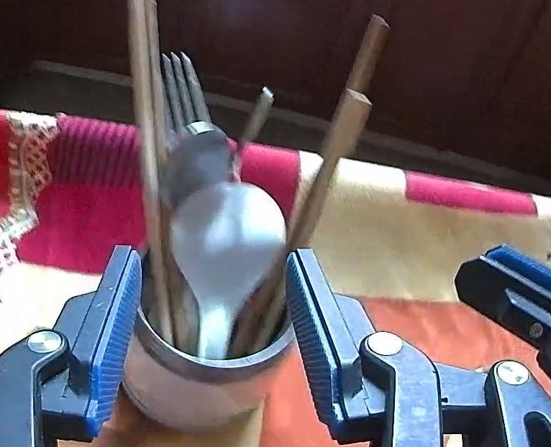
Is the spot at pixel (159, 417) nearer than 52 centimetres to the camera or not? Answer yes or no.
Yes
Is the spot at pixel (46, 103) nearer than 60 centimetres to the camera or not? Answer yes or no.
No
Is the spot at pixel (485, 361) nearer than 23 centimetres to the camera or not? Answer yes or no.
No
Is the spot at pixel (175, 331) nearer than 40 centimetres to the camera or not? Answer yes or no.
Yes
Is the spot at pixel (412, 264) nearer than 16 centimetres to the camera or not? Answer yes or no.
No
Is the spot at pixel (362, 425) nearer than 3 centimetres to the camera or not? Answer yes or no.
No
